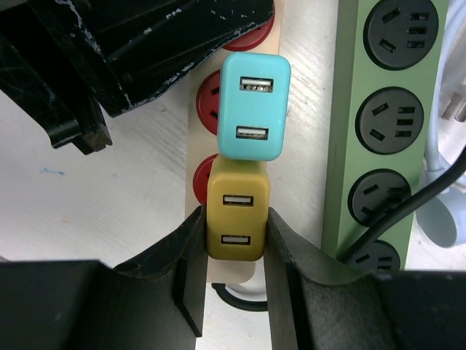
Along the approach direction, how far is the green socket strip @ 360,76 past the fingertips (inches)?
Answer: 2.2 in.
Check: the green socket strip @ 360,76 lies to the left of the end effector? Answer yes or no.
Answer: No.
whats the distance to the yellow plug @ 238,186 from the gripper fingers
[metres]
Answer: 0.033 m.
